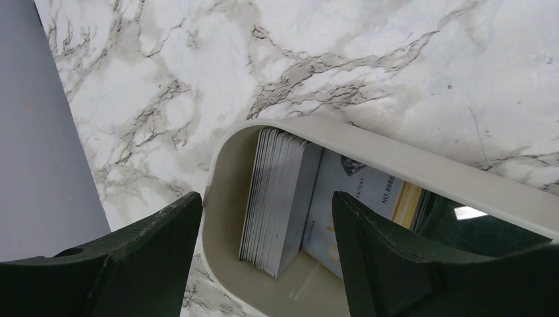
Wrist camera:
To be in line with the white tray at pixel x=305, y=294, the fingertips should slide 2 cm right.
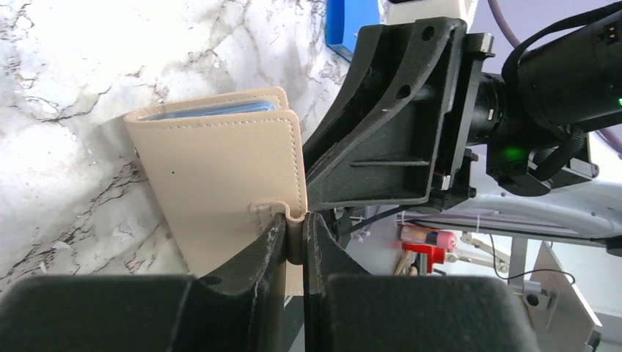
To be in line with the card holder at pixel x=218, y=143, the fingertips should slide 3 cm left.
